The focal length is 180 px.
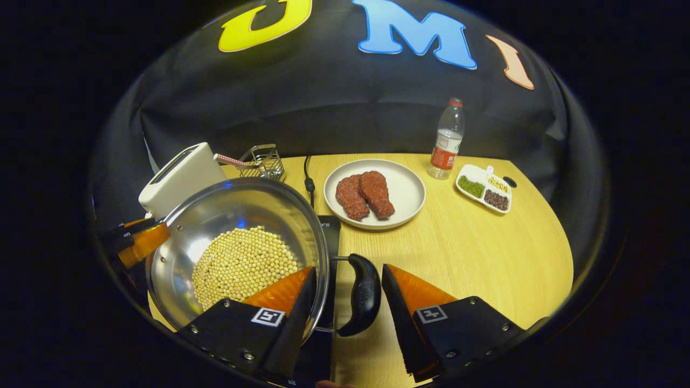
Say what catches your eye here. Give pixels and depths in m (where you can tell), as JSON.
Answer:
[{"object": "divided bean dish", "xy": [483, 188], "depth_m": 0.333}, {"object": "water bottle", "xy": [446, 140]}, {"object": "cooktop", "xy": [329, 231], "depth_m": 0.227}, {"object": "pot", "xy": [215, 210], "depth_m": 0.216}, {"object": "wooden table", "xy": [485, 258], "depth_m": 0.220}]

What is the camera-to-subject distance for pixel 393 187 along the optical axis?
14.88 inches

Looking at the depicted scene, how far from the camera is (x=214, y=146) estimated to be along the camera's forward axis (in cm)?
44.8

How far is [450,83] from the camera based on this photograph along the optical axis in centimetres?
30.6

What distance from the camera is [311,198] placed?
349 mm

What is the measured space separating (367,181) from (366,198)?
0.149ft

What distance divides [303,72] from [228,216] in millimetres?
406

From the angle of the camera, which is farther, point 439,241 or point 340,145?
point 340,145

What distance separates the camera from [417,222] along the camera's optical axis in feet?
1.015

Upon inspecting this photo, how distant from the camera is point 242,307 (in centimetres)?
6.2

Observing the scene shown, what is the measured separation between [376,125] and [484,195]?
35.4cm

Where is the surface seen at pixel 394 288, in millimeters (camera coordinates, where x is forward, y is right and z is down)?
(103, 34, 72)

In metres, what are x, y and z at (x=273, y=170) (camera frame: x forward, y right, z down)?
(0.404, -0.185, -0.081)

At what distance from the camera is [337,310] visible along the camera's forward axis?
0.189m

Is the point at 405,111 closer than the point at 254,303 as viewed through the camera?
No

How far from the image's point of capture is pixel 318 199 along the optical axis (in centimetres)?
36.5

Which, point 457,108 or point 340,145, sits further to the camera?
point 340,145

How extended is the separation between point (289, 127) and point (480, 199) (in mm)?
541
